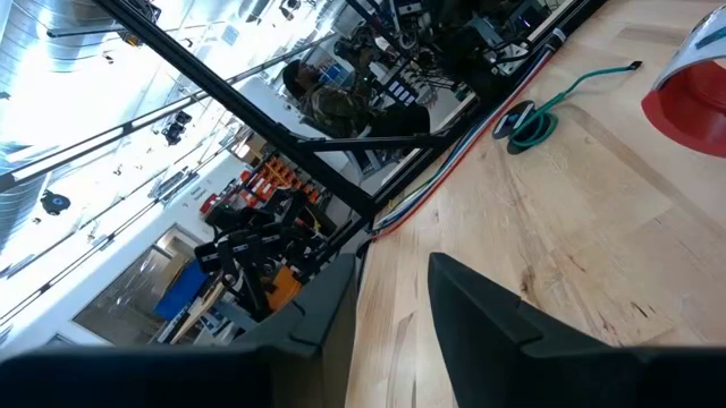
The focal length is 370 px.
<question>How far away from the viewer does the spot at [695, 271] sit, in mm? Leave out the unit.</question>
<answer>215</answer>
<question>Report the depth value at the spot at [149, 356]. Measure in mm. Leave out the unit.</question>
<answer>34</answer>
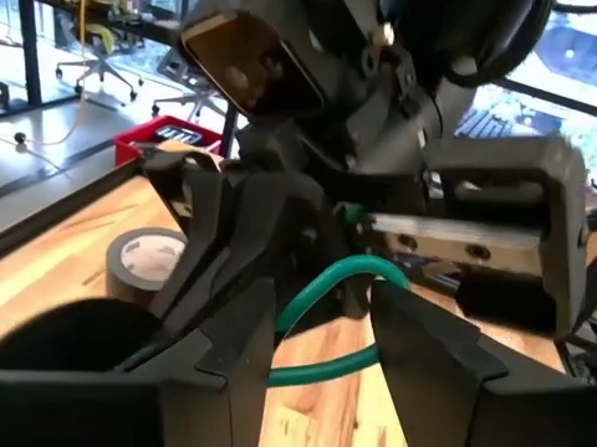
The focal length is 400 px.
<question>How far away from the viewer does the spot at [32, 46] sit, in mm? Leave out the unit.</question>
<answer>2629</answer>
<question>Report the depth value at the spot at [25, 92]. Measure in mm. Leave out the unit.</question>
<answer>2892</answer>
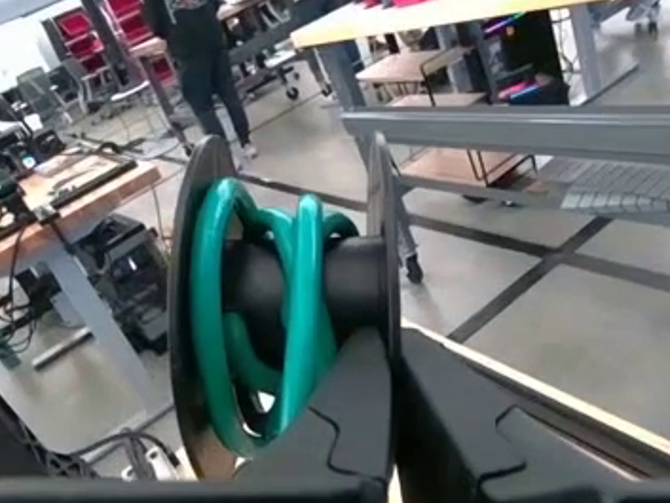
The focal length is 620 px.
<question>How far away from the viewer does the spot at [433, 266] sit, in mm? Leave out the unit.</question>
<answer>2388</answer>
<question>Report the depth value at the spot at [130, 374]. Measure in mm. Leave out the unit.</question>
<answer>2142</answer>
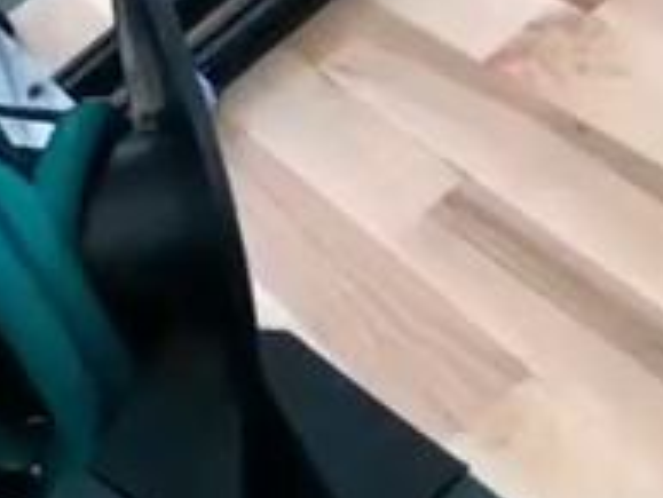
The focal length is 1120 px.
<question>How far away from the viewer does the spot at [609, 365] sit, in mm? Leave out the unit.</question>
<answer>381</answer>
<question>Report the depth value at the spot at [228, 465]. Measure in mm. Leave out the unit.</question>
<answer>76</answer>
